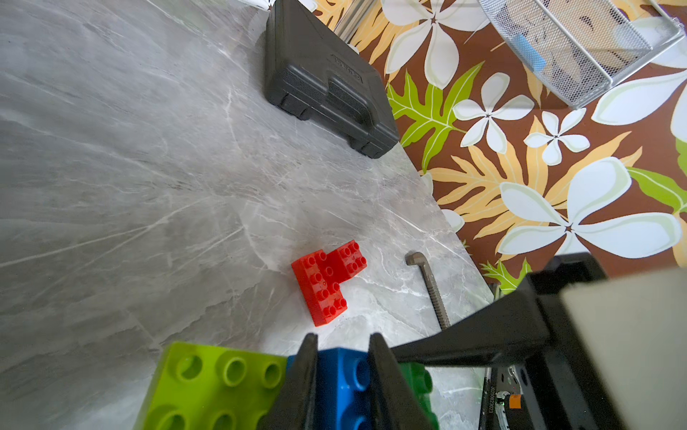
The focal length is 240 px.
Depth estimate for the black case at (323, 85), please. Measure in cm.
32.2 cm
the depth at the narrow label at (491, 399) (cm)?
37.0 cm
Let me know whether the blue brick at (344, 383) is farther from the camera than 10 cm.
No
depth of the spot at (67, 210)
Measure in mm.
156 mm
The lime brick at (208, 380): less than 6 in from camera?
Yes
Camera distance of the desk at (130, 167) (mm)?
190 mm
